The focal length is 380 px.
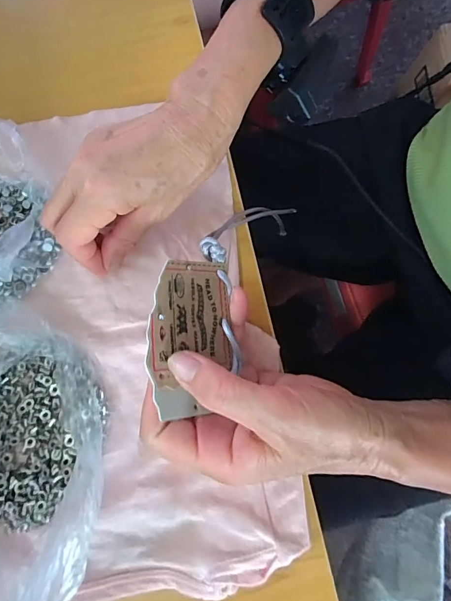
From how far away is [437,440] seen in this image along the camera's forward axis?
23.8 centimetres

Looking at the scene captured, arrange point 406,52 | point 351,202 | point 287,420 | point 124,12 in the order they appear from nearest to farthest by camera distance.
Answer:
point 287,420 < point 124,12 < point 351,202 < point 406,52

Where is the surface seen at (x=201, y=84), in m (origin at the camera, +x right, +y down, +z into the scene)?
(-0.015, -0.135, 0.209)

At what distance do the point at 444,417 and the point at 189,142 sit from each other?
0.23 m

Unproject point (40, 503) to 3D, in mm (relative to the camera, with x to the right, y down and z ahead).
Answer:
(-109, 112, 246)

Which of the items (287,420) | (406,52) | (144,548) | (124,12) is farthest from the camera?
(406,52)

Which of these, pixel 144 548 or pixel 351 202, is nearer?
pixel 144 548

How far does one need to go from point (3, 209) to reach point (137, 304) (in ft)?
0.41

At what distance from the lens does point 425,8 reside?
2.812ft

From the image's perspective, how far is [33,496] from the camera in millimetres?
247

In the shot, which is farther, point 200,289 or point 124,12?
point 124,12

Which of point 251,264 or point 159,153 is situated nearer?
point 159,153

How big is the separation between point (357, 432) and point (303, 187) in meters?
0.25

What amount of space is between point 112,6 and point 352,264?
0.36 meters

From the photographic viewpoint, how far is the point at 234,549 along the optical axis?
25.0 cm

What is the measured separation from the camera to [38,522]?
0.25 meters

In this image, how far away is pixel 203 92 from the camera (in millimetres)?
208

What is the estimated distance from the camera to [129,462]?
0.26 m

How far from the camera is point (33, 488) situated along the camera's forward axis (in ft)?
0.81

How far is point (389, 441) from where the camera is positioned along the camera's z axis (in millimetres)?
224

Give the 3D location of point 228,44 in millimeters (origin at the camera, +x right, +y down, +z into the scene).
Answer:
(2, -162, 207)

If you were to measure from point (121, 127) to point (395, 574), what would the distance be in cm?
52.4

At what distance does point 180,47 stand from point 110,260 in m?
0.20
